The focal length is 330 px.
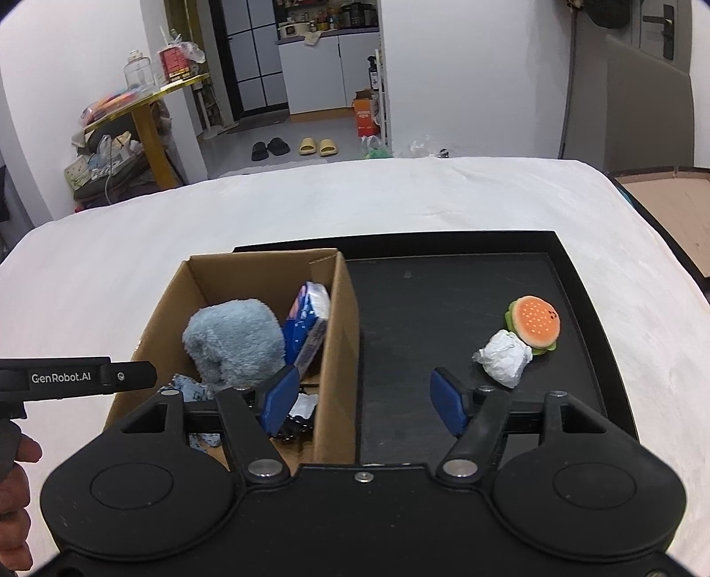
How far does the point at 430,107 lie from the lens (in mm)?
1333

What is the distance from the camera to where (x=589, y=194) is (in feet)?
1.58

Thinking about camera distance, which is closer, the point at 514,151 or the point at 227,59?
the point at 514,151

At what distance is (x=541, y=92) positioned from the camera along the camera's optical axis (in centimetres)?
120.7

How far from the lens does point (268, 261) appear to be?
27.7cm

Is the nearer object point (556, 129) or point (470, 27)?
point (470, 27)

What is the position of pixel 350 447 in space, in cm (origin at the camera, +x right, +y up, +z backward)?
(-0.9, -10.7, -21.3)

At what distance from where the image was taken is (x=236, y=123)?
9.025 feet

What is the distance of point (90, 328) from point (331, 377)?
1.424 ft

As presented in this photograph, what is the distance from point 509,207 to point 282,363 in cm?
41.7

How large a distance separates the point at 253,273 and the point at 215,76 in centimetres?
324.4

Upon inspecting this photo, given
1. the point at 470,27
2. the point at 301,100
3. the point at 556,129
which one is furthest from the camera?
the point at 301,100

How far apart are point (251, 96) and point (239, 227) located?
2.94m

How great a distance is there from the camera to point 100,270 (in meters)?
0.48

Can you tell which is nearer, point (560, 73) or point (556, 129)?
point (560, 73)

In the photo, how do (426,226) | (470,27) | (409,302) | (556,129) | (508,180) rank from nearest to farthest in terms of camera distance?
1. (409,302)
2. (426,226)
3. (508,180)
4. (470,27)
5. (556,129)

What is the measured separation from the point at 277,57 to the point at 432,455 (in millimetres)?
3233

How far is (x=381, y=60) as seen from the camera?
4.288 ft

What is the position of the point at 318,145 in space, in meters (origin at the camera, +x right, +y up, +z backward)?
(-0.282, 0.925, -1.944)

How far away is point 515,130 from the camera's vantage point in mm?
1371

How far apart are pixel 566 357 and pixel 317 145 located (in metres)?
2.00

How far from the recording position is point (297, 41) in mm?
1956

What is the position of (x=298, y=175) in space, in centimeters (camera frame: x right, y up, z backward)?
(-12.9, 23.2, -62.7)
